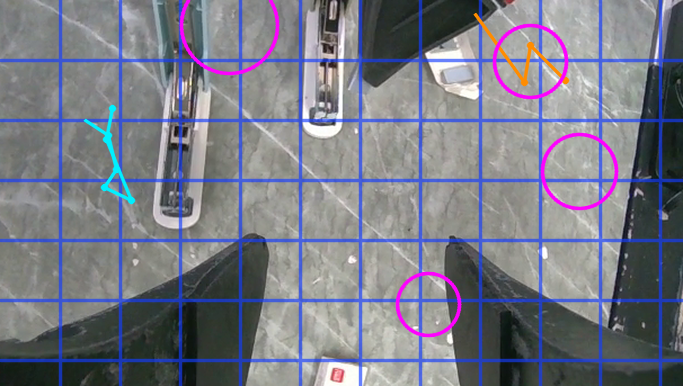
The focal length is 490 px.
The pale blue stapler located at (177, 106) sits 31.7 centimetres from the camera.
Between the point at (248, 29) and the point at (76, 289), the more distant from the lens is the point at (248, 29).
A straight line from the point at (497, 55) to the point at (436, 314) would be 22.8 centimetres long.
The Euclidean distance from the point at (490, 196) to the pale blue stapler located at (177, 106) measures 24.4 centimetres.
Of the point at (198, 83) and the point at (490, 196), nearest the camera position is the point at (198, 83).
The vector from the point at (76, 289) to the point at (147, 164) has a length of 9.1 centimetres.
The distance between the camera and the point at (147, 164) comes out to 34.1 centimetres.
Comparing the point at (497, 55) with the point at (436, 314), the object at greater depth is the point at (497, 55).
